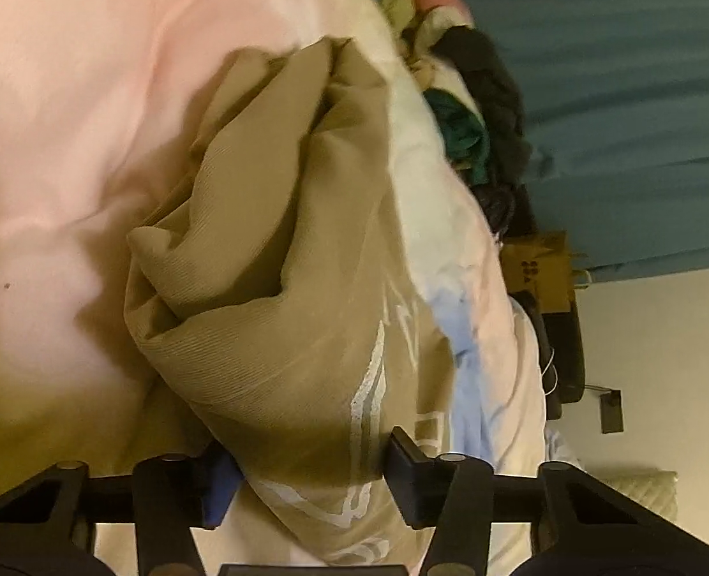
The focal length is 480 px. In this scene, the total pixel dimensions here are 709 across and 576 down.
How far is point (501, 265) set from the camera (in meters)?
1.71

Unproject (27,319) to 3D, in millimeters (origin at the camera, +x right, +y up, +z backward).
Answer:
(-82, -7, -98)

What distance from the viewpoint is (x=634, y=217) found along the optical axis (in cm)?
169.3

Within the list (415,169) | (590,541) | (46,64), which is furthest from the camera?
(415,169)

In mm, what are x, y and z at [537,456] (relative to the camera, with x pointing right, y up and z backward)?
(348, -309, -806)

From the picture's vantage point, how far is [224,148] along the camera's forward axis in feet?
0.42

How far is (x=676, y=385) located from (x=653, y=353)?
0.17 meters

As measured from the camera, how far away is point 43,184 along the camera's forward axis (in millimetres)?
106

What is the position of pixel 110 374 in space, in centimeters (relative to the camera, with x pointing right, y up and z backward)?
(-6.9, -2.4, -12.0)

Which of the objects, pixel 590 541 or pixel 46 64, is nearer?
pixel 590 541

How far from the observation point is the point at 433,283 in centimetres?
42.2

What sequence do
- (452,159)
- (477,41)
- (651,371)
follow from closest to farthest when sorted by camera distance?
(477,41) < (452,159) < (651,371)

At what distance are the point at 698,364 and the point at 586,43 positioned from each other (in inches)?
49.91

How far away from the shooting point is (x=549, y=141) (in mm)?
1501

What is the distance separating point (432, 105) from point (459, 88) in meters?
0.08

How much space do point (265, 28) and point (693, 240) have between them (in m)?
2.15

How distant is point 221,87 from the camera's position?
0.17 meters

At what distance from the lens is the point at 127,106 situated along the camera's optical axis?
0.440 ft

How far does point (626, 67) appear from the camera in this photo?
1251 mm

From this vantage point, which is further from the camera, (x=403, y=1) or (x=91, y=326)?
(x=403, y=1)

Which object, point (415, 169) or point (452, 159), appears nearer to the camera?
point (415, 169)

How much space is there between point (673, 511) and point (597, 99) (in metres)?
1.40
